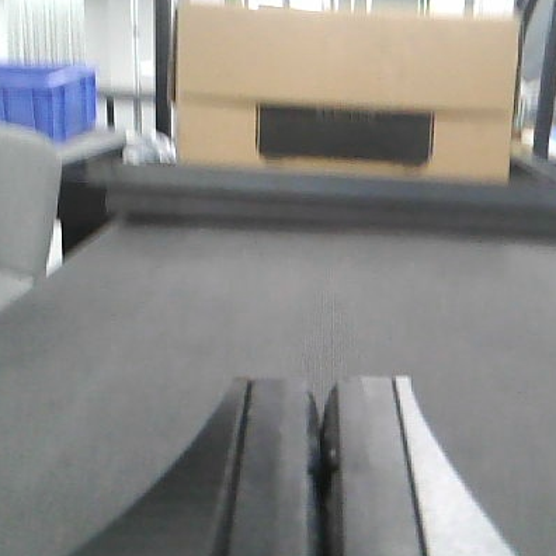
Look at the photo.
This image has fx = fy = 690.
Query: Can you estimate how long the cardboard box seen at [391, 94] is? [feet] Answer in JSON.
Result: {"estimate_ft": 1.5}
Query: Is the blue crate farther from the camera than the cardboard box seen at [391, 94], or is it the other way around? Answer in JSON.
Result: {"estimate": "blue crate"}
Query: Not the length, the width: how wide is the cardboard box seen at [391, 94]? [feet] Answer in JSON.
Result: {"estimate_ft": 0.7}
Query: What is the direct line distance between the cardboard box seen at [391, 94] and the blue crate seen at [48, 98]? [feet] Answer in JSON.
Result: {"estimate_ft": 3.0}
